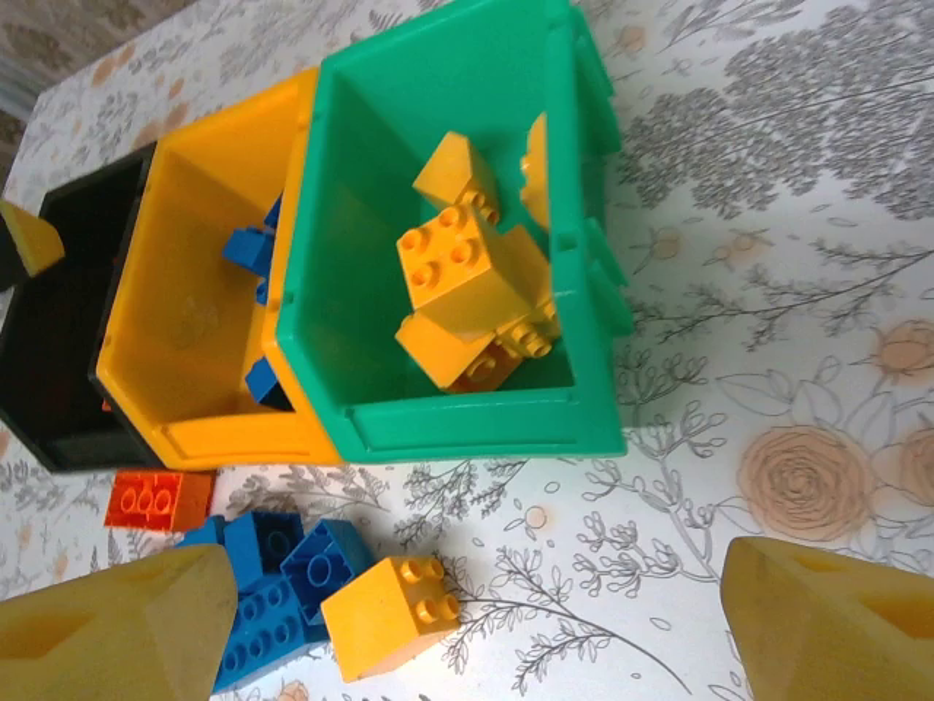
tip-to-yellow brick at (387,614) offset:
Left by 3.2 centimeters, down by 10.9 centimeters, forward by 8.3 centimeters.
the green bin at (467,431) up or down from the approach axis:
Down.
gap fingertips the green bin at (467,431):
12.1 centimeters.
